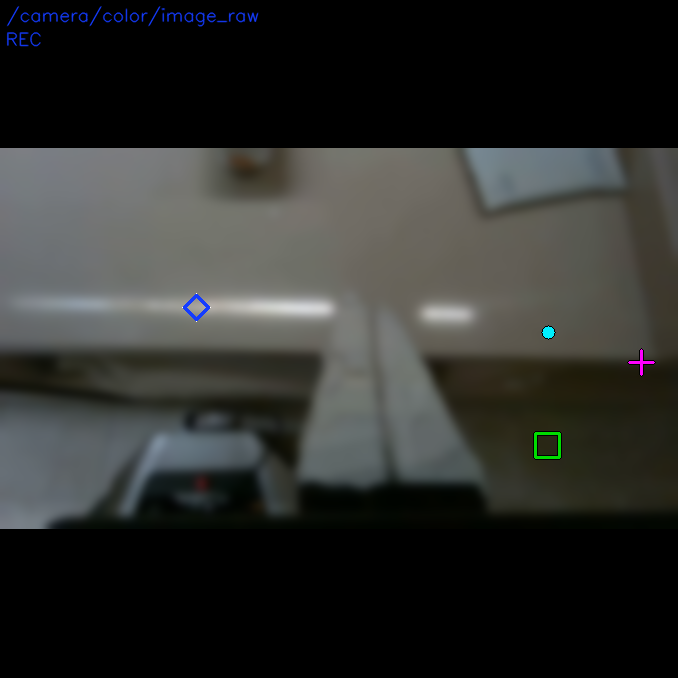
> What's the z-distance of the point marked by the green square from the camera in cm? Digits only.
114.1
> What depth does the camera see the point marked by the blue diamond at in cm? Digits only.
23.7
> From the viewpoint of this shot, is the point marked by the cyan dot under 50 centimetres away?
yes
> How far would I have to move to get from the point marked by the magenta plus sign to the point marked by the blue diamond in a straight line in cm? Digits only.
32.5
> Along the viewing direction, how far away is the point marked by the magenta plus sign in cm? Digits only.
25.3
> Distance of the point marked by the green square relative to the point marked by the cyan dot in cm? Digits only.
110.6
